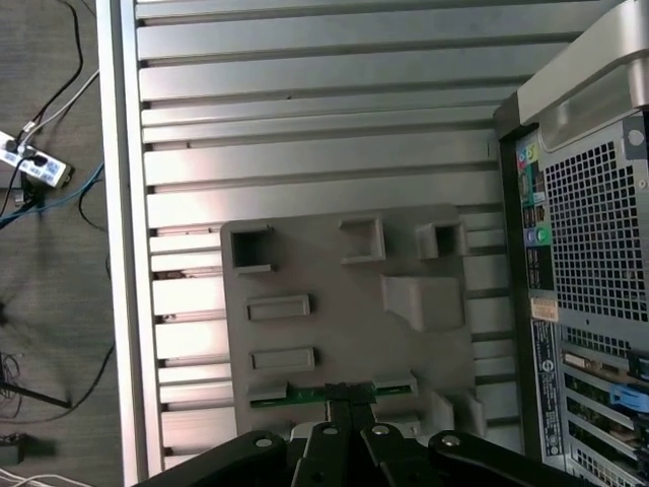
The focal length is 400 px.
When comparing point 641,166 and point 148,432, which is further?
point 148,432

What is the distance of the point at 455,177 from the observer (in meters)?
0.374

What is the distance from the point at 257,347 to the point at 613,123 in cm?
30.8

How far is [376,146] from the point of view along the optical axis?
37.4cm

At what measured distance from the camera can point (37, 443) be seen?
116.2cm

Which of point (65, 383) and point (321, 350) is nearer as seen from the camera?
point (321, 350)

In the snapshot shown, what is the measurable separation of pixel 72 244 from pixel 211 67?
1.045m

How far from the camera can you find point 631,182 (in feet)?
0.773

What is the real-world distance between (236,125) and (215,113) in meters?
0.023

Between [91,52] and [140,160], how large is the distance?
1.149 metres

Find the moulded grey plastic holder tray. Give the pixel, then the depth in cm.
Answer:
(335, 303), 36.1 cm

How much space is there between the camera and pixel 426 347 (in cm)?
36.2

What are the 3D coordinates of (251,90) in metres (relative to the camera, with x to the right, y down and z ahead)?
(-0.066, -0.148, 0.373)

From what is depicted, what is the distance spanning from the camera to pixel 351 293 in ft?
1.187

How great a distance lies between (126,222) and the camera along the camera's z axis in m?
0.368

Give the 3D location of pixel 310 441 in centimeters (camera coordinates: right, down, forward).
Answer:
(-0.3, 5.0, 10.5)

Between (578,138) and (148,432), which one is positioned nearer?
(578,138)

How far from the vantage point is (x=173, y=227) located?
372mm
